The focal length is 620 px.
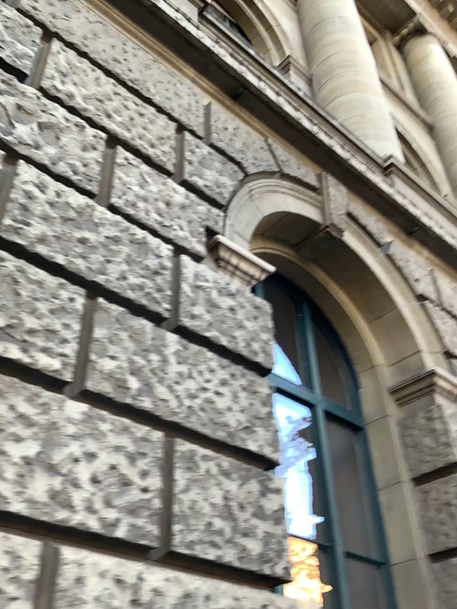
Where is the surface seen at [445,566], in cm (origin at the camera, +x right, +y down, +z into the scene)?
(132, 160, 381)

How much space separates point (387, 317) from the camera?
4901mm

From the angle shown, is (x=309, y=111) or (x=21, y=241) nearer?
(x=21, y=241)

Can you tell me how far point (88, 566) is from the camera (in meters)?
1.96

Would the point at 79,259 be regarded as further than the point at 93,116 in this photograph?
No

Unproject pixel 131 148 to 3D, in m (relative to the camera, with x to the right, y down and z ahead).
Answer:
(-0.52, -0.83, 3.31)

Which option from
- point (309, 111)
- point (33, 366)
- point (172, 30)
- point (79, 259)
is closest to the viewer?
point (33, 366)

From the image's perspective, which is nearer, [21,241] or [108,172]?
[21,241]

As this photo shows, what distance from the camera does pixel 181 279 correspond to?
10.1 ft

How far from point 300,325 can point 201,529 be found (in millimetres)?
2605

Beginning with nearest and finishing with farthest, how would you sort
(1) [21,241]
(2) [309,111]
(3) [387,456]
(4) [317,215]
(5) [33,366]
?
(5) [33,366] < (1) [21,241] < (3) [387,456] < (4) [317,215] < (2) [309,111]

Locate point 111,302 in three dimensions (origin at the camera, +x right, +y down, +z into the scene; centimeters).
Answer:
(-50, -1, 266)

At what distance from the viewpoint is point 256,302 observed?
3459 millimetres

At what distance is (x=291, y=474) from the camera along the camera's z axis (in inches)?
163

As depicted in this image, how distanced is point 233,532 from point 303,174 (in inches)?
118

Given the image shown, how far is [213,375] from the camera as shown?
114 inches

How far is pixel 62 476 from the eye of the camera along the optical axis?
6.76 ft

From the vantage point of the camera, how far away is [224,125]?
13.9 ft

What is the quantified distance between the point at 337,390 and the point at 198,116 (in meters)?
2.31

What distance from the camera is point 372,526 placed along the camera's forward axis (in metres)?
4.50

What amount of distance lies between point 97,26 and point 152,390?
2331mm

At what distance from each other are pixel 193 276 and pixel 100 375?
0.91 meters

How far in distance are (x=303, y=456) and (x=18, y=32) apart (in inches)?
121
